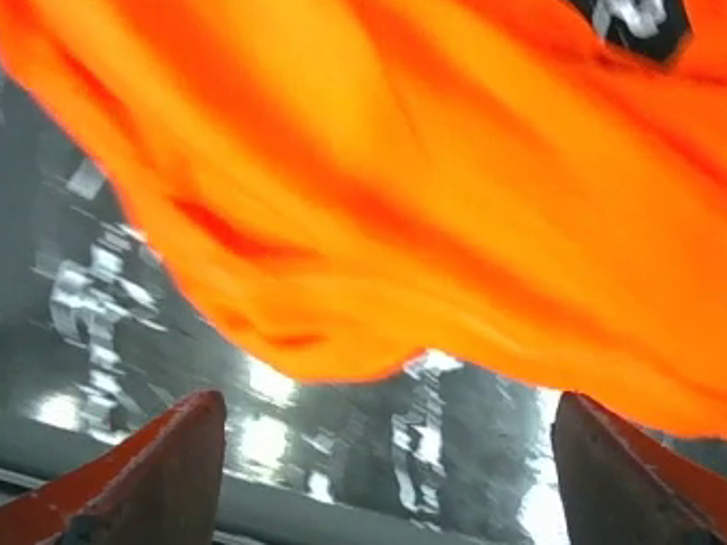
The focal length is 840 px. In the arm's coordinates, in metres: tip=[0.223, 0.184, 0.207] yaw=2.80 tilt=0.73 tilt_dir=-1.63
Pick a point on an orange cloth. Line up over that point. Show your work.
Orange cloth: pixel (379, 154)
Where the gripper would land: (498, 279)
Gap right in the picture: about -0.040 m
Gap up in the picture: about 0.045 m
Picture right, in the arm's axes = (cos(yaw), sin(yaw)) = (cos(2.80), sin(2.80)) = (-0.942, 0.335)
Picture up, in the arm's axes = (-sin(yaw), cos(yaw)) = (-0.335, -0.942)
Move = gap right * picture right + gap up * picture up = -0.040 * (-0.942, 0.335) + 0.045 * (-0.335, -0.942) = (0.023, -0.056) m
Target = tip + move = (0.223, 0.184) + (0.023, -0.056) = (0.246, 0.128) m
Distance to move = sqrt(0.023^2 + (-0.056)^2) = 0.061 m
Lined up to begin with (within 0.02 m)? 0.061 >= 0.02, so no
